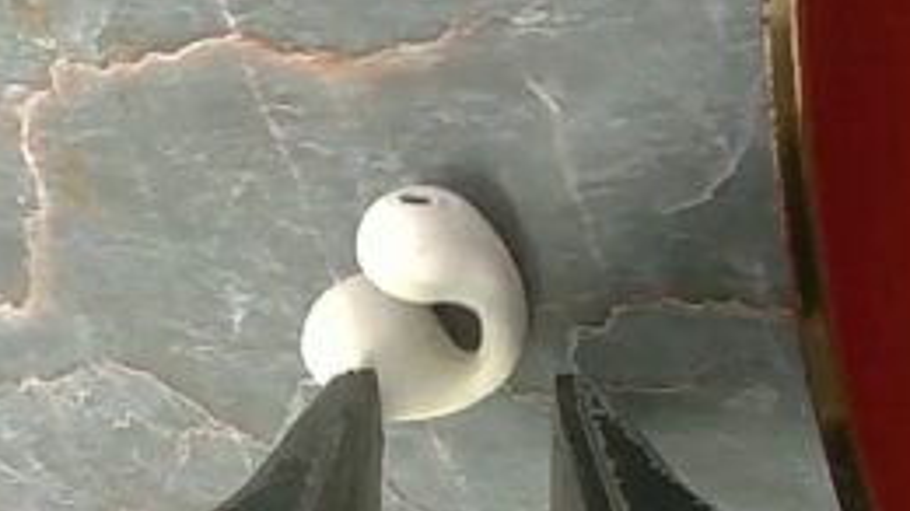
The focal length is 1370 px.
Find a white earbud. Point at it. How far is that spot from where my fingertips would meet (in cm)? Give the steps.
Where the fingertips would meet: at (469, 400), depth ≈ 14.9 cm
White earbud: at (428, 250), depth ≈ 14.4 cm
Forward = object depth - fingertip depth = 14.4 - 14.9 = -0.5 cm
Right of the fingertips ≈ -0.4 cm
Down from the fingertips ≈ -1.6 cm
Total distance = √(forward² + right² + down²) = √((-0.5)² + (-0.4)² + (-1.6)²) = 1.7 cm
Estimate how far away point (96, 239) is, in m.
0.195
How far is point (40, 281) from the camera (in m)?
0.208
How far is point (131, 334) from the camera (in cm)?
19.9
